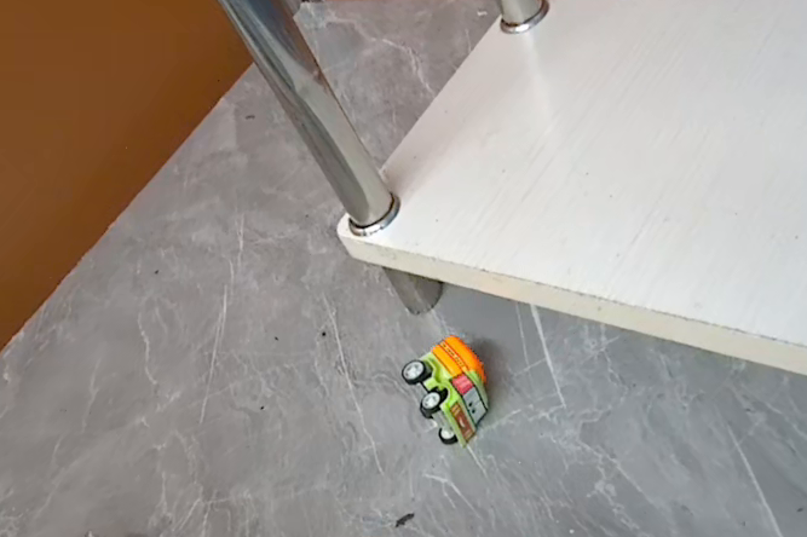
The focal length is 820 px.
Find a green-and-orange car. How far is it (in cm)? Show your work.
Location: (448, 371)
Edges: (427, 352), (478, 429)
Size in pixels = sqrt((478 - 427)**2 + (429 - 352)**2) = 92 px
Real size ~ 4.7 cm
Depth = focal length * real size / size in pixels = 820 * 4.7 / 92 = 41.9 cm
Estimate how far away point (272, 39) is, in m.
0.365
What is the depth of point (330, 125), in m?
0.395
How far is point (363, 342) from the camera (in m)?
0.490
